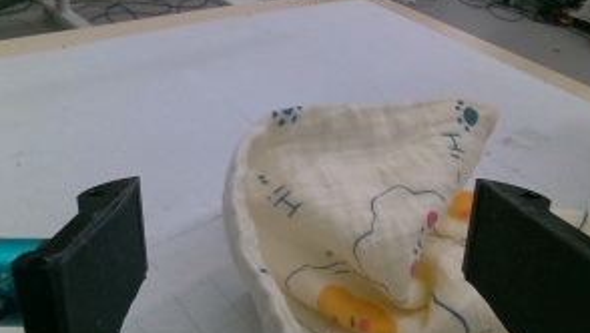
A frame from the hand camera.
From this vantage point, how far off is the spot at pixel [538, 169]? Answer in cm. About 33.8 cm.
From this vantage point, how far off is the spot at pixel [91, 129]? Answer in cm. About 27.8 cm.
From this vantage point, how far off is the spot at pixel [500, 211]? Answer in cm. About 9.2 cm.
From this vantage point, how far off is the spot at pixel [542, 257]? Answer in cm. About 7.9 cm.
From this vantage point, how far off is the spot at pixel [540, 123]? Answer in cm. About 40.0 cm.
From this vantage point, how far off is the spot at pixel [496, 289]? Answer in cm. About 9.2 cm.
